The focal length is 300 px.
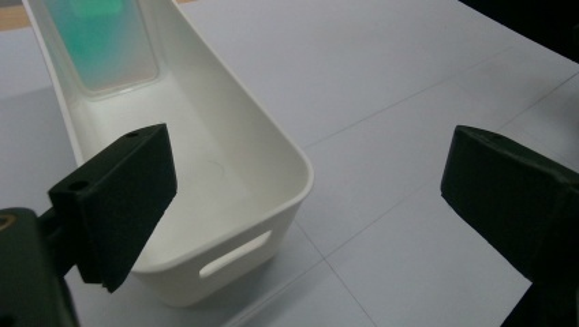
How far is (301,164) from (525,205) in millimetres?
102

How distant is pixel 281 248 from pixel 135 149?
164 millimetres

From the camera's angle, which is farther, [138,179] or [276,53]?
[276,53]

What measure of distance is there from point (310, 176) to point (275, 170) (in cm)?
4.4

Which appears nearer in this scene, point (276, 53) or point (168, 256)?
point (168, 256)

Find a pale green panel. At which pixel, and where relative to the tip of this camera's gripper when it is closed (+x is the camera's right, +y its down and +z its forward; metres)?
[103,41], offset (-0.186, -0.114, 0.177)

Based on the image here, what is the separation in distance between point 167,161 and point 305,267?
15.4 centimetres

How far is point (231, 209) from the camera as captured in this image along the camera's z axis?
0.233 m

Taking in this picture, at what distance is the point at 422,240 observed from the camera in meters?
0.243

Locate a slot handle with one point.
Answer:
(235, 252)

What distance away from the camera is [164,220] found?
0.221m

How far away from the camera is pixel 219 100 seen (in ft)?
0.738

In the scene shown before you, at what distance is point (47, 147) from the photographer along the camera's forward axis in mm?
244

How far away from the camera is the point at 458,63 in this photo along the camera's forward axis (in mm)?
423

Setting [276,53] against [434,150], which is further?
[276,53]

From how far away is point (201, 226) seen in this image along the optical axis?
22.1 centimetres

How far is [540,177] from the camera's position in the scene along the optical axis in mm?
64

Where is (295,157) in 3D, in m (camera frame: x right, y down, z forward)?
(0.003, -0.003, 0.159)

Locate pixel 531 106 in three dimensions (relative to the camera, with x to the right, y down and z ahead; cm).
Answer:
(31.7, -7.5, 38.5)

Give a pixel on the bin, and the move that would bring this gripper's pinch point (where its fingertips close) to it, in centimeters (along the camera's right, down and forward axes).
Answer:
(205, 169), offset (-7.6, 1.0, 14.4)
